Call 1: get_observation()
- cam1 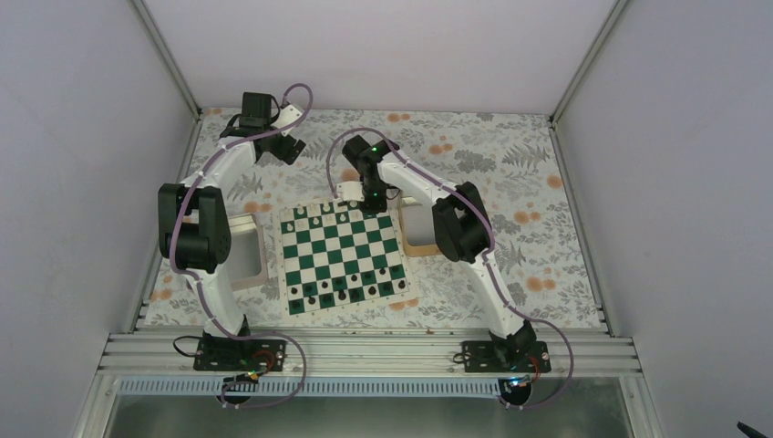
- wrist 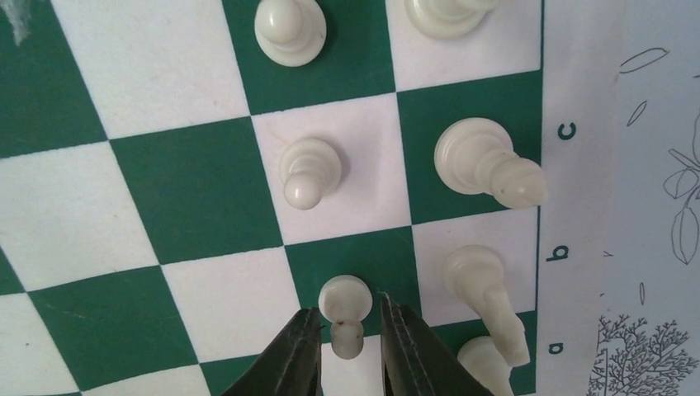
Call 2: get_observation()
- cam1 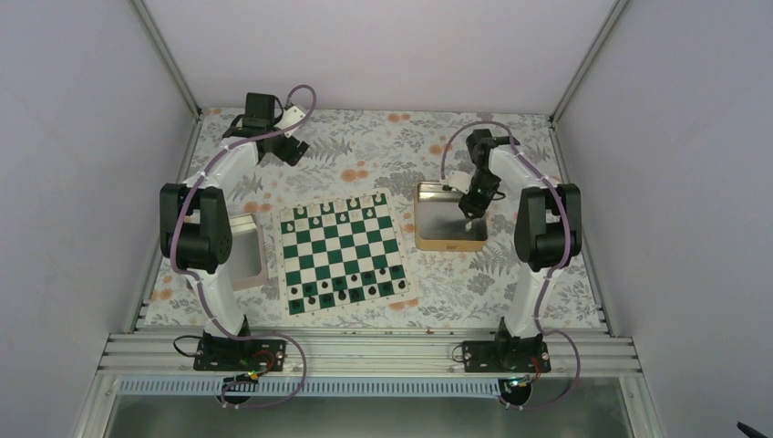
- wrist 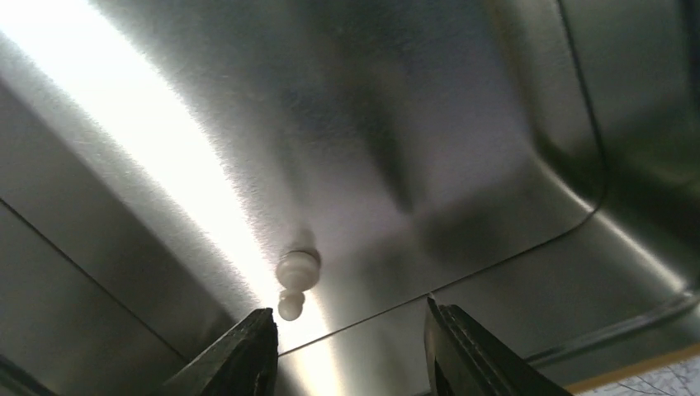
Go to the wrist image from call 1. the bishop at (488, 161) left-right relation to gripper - right
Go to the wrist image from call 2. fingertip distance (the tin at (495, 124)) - 75 millimetres
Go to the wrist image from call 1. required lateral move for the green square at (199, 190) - left
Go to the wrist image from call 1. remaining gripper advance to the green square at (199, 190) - 14 millimetres
